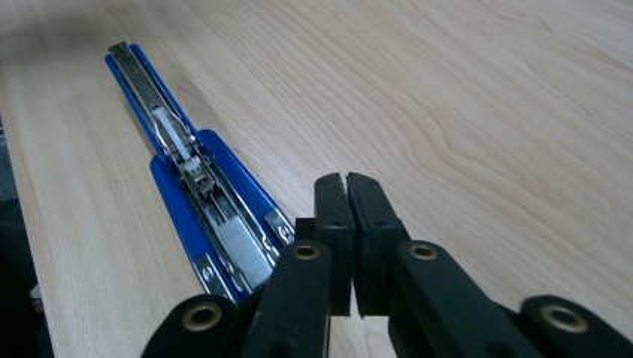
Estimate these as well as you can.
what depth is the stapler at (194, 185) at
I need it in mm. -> 173 mm
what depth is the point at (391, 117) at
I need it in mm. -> 232 mm
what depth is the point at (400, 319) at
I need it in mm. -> 67 mm
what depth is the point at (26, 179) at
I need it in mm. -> 221 mm
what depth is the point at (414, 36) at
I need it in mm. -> 277 mm
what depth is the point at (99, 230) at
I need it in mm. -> 197 mm
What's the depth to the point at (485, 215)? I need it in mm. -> 188 mm
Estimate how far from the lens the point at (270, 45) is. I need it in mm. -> 283 mm
